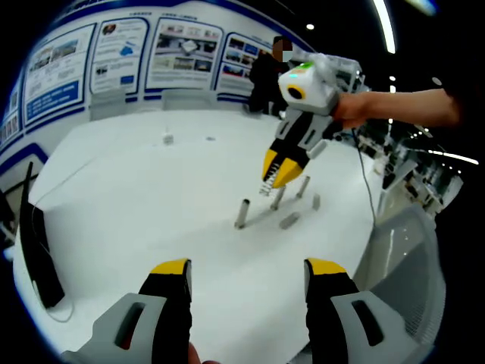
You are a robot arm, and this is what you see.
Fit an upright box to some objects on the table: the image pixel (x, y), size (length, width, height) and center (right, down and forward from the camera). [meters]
metal cylinder: [239, 224], [0.013, 0.007, 0.057], [-0.001, 0.055, 0.254] m

